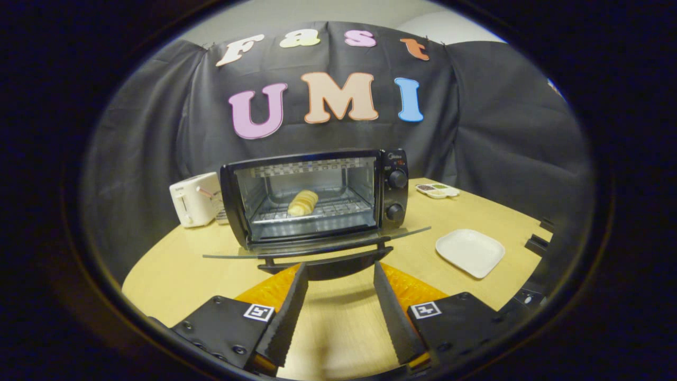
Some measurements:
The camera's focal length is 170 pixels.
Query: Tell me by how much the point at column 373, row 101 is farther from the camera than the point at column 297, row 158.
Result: 47.0 cm
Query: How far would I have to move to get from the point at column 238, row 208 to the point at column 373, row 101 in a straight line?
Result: 80.2 cm
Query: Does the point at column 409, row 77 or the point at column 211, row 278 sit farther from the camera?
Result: the point at column 409, row 77
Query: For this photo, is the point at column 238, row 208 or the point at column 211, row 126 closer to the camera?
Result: the point at column 238, row 208
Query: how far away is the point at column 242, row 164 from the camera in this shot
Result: 22.8 cm
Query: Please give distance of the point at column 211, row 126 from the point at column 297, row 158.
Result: 72.0 cm
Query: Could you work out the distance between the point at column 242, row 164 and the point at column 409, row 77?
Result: 99.3 cm
